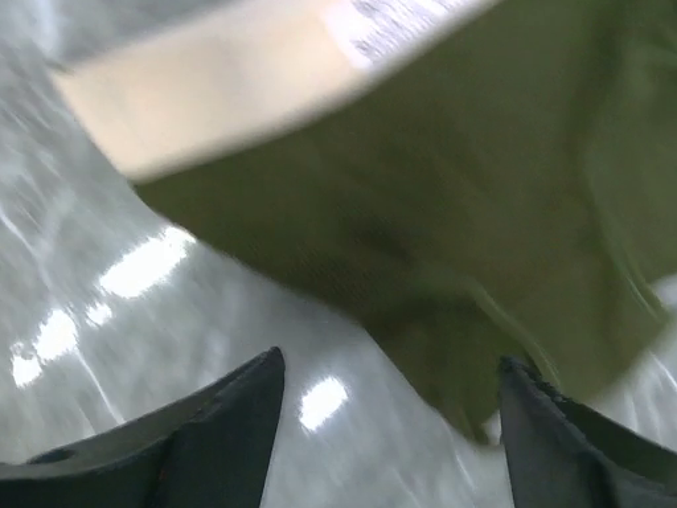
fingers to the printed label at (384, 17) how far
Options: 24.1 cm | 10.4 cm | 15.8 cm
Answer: 15.8 cm
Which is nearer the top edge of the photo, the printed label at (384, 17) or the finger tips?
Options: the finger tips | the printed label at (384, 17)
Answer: the printed label at (384, 17)
